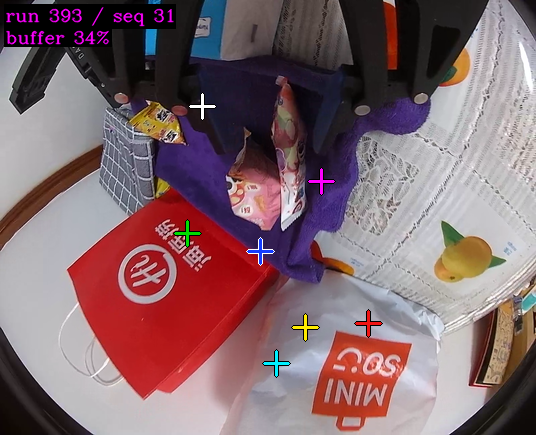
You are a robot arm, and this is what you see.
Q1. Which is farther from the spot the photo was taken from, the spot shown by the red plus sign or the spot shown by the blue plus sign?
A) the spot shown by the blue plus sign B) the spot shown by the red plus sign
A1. A)

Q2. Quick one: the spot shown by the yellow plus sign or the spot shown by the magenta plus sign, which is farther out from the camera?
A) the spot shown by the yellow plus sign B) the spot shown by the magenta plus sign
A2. A)

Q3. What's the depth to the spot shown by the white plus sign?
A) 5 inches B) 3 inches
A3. B)

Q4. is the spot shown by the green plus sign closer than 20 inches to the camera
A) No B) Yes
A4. B)

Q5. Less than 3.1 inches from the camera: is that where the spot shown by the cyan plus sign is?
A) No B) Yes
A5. A)

